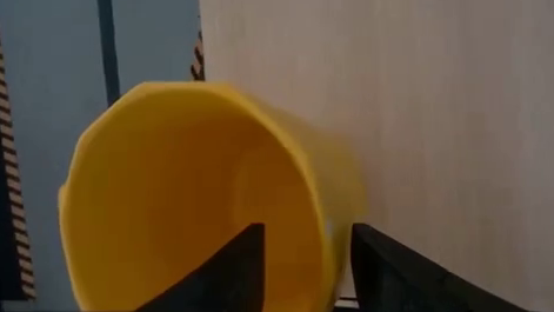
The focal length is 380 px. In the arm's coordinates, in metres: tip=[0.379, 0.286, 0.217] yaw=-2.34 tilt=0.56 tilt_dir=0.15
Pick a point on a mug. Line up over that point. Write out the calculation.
Mug: at (172, 197)
Spot straight below the gripper: (375, 214)
Offset right in the picture ≈ -0.067 m
Offset up in the picture ≈ 0.010 m
Picture right, in the arm's axes = (cos(yaw), sin(yaw)) = (cos(-2.34), sin(-2.34)) = (-0.696, -0.718)
Picture up, in the arm's axes = (-sin(yaw), cos(yaw)) = (0.718, -0.696)
Move = offset right · picture right + offset up · picture up = -0.067 · (-0.696, -0.718) + 0.010 · (0.718, -0.696) = (0.054, 0.041) m
Target = tip + move = (0.379, 0.286) + (0.054, 0.041) = (0.433, 0.327) m
Distance to move = √(0.054² + 0.041²) = 0.068 m
Lined up before the move (within 0.02 m)? 0.068 ≥ 0.02, so no
